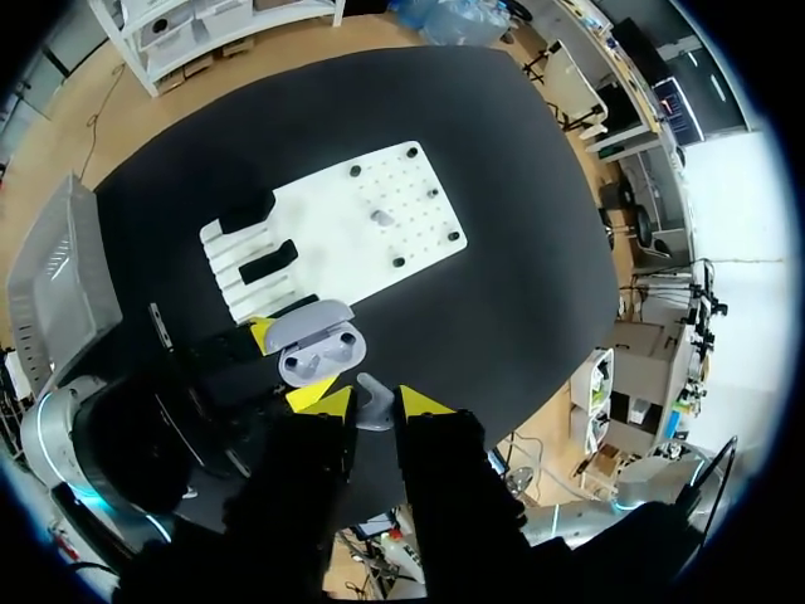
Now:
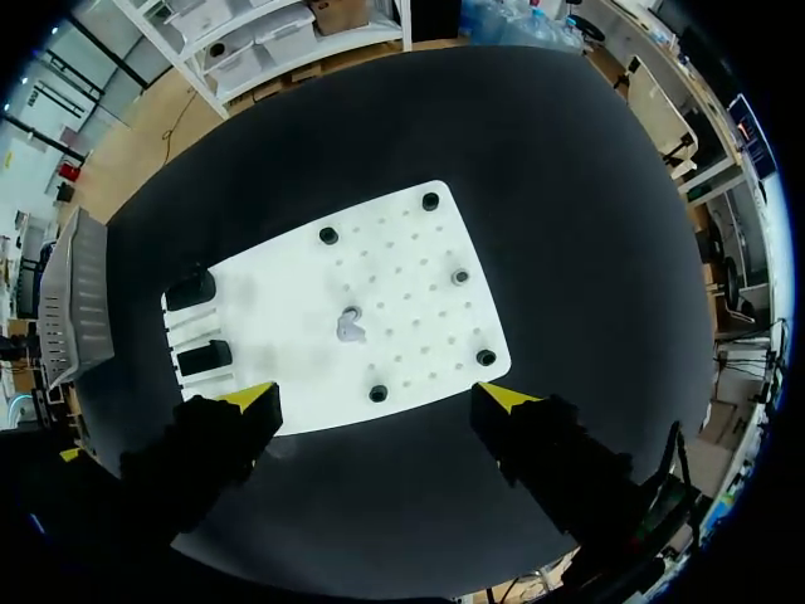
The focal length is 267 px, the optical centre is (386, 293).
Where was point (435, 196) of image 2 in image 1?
[415, 150]
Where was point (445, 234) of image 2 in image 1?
[421, 170]
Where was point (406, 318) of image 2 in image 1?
[406, 217]
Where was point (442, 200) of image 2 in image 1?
[419, 152]
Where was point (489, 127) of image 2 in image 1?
[440, 108]
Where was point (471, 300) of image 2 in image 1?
[439, 205]
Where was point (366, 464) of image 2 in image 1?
[394, 321]
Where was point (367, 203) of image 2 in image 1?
[374, 152]
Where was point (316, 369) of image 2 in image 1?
[355, 254]
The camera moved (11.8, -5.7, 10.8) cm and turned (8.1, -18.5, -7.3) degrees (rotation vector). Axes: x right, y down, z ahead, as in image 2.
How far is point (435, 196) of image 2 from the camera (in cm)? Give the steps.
In image 1: (415, 150)
Lens distortion: too large to triangulate
Depth by eye ≈ 18.3 cm
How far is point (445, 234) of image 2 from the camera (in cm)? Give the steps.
In image 1: (421, 170)
Lens distortion: too large to triangulate
Depth by eye ≈ 19.1 cm
